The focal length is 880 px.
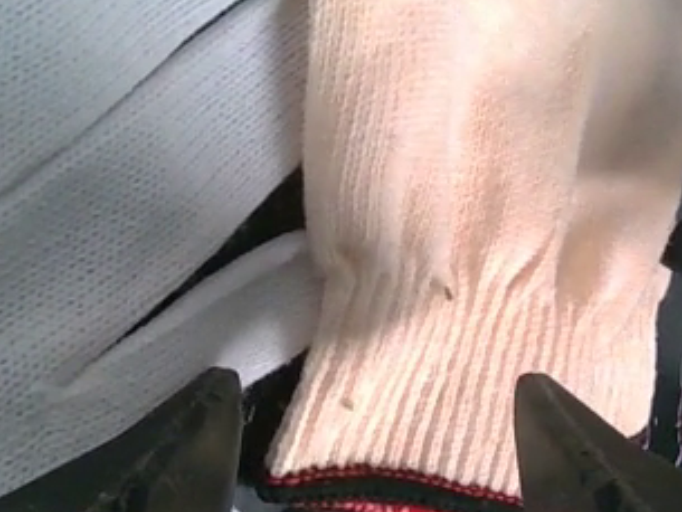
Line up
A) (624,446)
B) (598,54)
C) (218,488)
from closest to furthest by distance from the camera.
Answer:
(624,446)
(218,488)
(598,54)

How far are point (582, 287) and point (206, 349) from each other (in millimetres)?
87

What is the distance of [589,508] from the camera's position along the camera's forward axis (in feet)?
0.30

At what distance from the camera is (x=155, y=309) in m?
0.14

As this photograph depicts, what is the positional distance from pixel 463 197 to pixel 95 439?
0.08 metres

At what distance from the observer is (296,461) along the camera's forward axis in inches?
6.30

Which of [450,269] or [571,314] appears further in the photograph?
[571,314]

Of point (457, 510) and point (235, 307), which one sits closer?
point (235, 307)

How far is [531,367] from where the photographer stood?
0.18 metres

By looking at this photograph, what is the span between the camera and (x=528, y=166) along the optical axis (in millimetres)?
176

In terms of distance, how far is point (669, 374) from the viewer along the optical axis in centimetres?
30.5

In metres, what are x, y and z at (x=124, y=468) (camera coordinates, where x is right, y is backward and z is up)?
(-0.024, -0.098, -0.024)

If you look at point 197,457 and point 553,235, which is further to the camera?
point 553,235

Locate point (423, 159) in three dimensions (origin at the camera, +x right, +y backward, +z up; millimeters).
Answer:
(15, -158, 17)

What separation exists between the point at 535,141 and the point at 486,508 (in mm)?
75

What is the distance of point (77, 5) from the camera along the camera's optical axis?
0.12 metres

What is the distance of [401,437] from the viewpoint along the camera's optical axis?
168 mm

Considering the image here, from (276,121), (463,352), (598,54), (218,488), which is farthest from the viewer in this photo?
(598,54)

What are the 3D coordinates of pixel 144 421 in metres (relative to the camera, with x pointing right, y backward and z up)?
(-0.026, -0.116, -0.022)

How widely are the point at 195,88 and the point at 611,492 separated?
8.5 centimetres

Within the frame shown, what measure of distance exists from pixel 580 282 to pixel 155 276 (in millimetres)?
96

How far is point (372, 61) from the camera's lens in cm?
14.9
